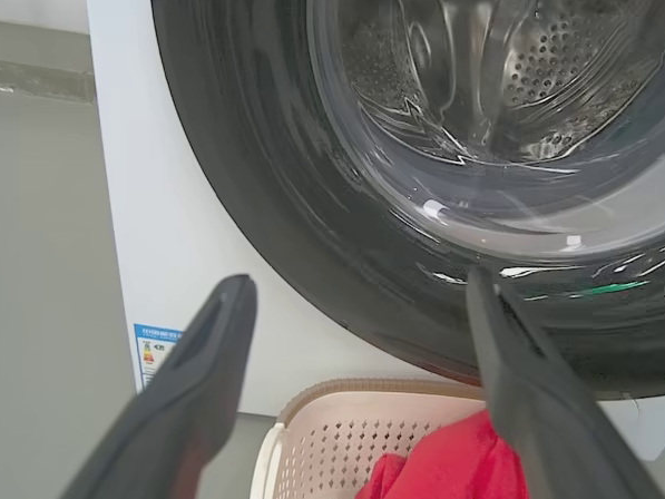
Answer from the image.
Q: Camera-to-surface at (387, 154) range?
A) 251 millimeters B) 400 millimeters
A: B
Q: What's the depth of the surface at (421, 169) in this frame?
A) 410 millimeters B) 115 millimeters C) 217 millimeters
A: A
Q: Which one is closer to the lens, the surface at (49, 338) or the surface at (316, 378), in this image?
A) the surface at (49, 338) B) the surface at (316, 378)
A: B
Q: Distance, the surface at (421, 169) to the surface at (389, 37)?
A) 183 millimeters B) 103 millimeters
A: B
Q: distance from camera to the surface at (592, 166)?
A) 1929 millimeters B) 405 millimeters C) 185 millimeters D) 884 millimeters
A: B
